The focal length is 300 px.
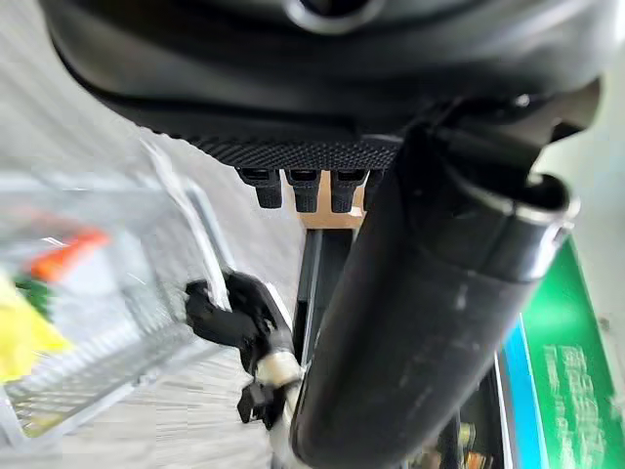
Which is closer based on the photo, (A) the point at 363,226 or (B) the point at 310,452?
(A) the point at 363,226

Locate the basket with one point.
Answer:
[99,333]

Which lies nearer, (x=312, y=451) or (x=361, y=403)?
(x=361, y=403)

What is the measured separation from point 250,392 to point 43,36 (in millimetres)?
921

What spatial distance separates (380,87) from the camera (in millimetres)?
46

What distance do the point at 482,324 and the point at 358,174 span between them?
0.080 meters

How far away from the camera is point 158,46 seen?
0.041 m

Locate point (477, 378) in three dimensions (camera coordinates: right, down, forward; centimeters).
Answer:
(3.7, 3.2, 7.3)

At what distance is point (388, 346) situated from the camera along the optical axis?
0.226 feet

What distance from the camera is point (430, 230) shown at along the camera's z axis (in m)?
0.053

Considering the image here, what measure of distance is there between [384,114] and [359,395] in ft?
0.231

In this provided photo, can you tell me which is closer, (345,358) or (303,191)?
(345,358)

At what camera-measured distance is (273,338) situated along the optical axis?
0.383 meters

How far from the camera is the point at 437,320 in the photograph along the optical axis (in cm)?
6.1

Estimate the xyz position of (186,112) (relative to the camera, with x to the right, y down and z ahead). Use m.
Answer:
(-0.025, -0.024, 0.053)

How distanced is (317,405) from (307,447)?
0.123 feet

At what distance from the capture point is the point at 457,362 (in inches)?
2.64

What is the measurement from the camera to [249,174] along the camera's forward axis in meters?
0.140
